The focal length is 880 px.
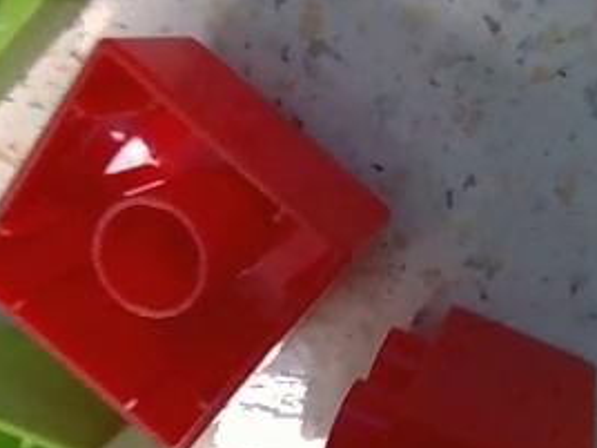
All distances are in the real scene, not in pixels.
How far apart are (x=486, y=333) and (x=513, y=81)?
29 mm

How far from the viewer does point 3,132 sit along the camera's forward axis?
120mm

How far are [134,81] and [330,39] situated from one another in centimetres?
2.5

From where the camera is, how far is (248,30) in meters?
0.107

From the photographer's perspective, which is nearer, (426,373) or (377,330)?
(426,373)

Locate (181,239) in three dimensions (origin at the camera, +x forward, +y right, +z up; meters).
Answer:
(0.097, -0.012, -0.002)

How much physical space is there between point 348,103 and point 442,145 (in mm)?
12

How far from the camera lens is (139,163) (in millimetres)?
106

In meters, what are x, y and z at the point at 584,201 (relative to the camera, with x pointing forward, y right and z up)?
(0.098, 0.033, 0.003)

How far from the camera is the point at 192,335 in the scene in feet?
0.322

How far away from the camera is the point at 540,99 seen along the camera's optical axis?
9.7cm

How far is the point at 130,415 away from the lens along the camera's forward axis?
0.095m

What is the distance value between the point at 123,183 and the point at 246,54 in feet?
0.069

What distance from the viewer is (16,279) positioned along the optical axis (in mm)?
98

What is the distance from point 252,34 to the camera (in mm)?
107

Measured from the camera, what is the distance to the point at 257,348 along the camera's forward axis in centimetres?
8.9

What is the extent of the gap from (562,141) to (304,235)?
0.031 m

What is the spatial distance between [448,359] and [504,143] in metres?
0.026

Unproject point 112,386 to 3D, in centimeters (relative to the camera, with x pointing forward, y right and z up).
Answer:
(9.5, -2.0, -1.7)

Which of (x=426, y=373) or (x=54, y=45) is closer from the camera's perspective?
(x=426, y=373)
